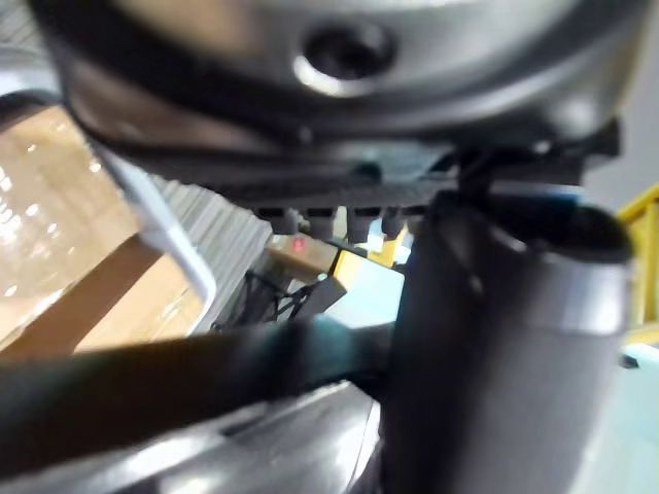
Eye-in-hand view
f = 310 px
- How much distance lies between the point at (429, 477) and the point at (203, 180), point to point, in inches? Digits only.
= 2.8
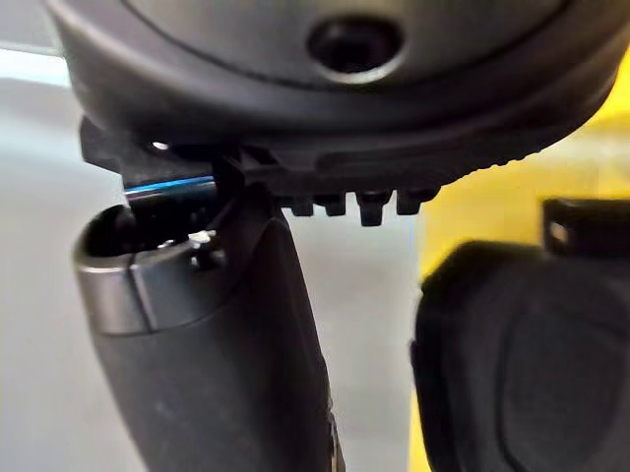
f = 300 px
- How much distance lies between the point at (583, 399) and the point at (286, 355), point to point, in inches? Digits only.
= 3.6
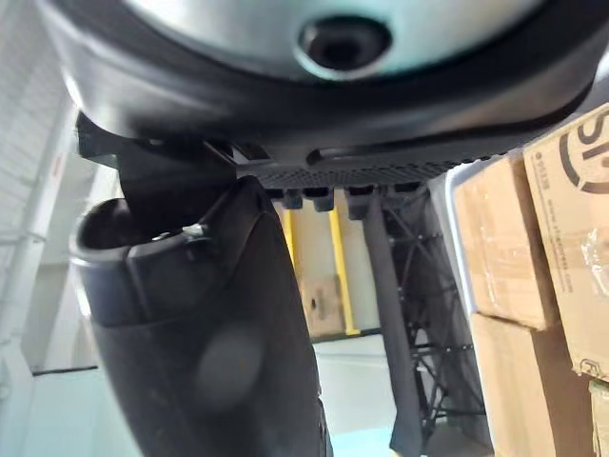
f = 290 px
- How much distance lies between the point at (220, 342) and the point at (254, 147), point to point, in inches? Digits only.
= 1.6
